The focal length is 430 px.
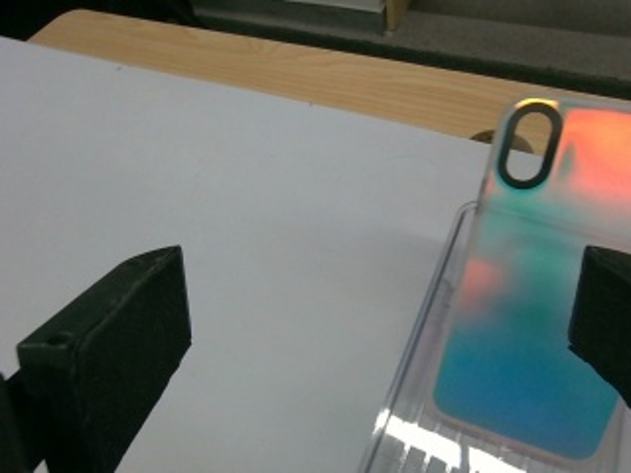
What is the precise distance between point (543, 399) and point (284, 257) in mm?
158

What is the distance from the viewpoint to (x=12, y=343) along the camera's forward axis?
0.884 feet

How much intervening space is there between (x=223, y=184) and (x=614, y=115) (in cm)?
23.9

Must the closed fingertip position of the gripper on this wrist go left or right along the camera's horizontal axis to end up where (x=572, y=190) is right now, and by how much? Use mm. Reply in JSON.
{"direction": "right", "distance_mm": 79}

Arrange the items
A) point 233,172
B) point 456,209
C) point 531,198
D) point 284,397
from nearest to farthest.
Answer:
point 531,198
point 284,397
point 456,209
point 233,172

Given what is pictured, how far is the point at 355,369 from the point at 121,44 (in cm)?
44.9

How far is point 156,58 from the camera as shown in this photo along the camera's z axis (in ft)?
1.495

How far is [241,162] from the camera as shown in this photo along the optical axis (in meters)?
0.319

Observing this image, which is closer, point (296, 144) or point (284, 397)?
point (284, 397)

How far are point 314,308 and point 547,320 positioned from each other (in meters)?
0.123

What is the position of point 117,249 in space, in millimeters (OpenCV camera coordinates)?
(-133, 9, 295)

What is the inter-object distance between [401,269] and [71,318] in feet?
0.667

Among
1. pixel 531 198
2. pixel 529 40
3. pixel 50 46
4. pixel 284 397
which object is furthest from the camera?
pixel 529 40

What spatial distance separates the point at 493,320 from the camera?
0.171 meters

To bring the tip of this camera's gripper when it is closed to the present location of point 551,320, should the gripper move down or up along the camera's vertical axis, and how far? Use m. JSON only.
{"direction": "down", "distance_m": 0.027}

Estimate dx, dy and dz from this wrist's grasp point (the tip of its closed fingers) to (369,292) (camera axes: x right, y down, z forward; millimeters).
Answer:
(16, 26, 132)

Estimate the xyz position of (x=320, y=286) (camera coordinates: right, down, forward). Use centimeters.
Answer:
(0.3, 2.9, 25.2)

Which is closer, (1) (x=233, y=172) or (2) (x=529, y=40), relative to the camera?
(1) (x=233, y=172)

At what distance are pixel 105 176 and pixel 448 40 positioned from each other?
1285 mm

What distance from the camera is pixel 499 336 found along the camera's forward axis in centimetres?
17.1

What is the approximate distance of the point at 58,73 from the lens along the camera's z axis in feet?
1.409

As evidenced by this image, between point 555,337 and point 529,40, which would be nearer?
point 555,337

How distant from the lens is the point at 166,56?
0.454 metres

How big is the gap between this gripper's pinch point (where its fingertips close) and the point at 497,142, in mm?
85

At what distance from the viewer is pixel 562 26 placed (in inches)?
49.83

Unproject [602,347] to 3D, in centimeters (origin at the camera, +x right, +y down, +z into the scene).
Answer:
(5.7, 2.2, 8.1)

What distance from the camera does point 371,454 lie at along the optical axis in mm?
195
